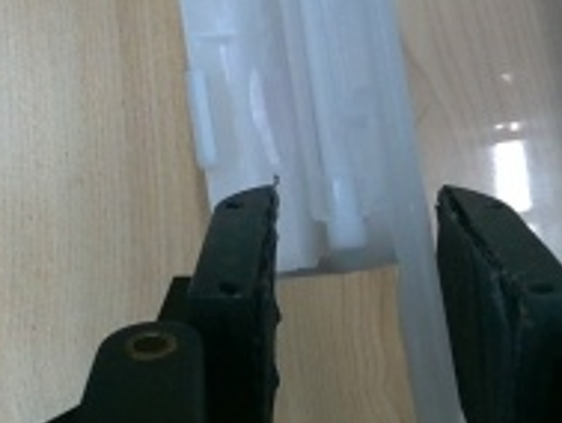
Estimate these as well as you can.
Prompt: Nearer to camera: pixel (480, 61), or pixel (453, 344)? Reply in plain English.
Response: Of the two, pixel (480, 61) and pixel (453, 344), the one nearest the camera is pixel (453, 344).

Prompt: does pixel (60, 67) sit further than 30 cm away from the lens
Return a boolean.
Response: False

Prompt: I'd like the distance from the camera to pixel (165, 165). No need to be exact. Reply in plain English.
Response: Seen from the camera, pixel (165, 165) lies at a depth of 18 cm.

